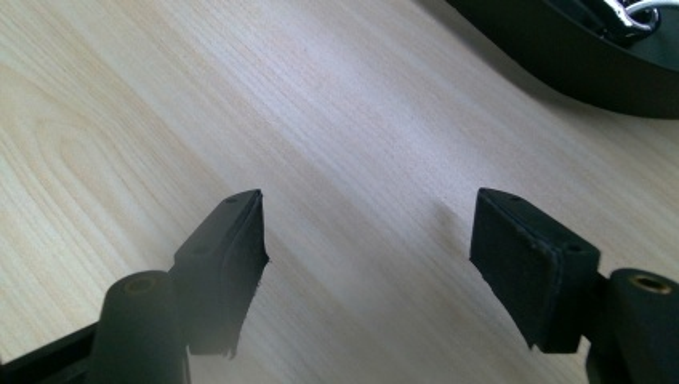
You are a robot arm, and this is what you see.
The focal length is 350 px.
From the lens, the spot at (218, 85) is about 136 mm away.
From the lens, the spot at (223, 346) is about 72 mm away.
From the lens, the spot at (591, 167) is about 121 mm away.
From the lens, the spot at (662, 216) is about 118 mm away.
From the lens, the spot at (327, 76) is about 132 mm away.
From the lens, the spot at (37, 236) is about 135 mm away.
